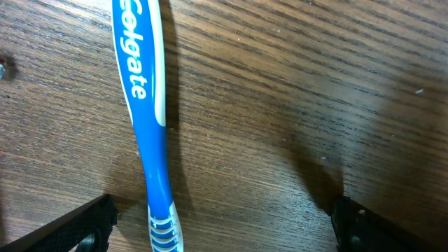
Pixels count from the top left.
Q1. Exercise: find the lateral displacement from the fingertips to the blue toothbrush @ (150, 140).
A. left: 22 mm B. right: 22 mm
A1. A

